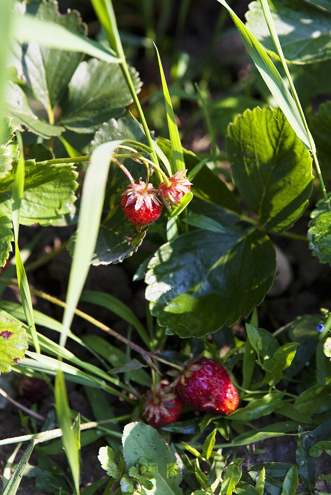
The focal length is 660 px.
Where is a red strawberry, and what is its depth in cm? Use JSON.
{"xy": [208, 387], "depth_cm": 28.6}
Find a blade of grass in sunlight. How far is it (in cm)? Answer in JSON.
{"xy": [18, 258], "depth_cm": 26.8}
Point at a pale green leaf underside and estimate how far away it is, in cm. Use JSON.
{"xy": [270, 167], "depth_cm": 30.0}
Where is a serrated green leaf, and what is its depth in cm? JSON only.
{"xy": [213, 289], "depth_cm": 30.2}
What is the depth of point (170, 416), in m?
0.294
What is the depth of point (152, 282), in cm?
29.7
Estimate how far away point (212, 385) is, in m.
0.286
